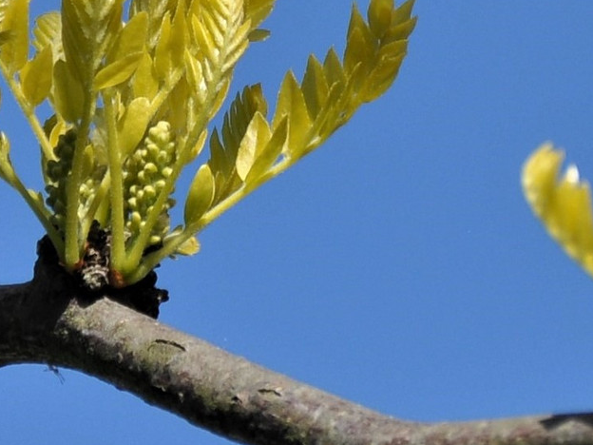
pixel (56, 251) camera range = 8.2 in.
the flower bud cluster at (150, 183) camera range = 8.1 in.
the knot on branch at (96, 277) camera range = 8.1 in.
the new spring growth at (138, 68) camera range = 7.9 in.
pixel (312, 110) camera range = 8.2 in.
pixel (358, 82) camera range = 8.2 in.
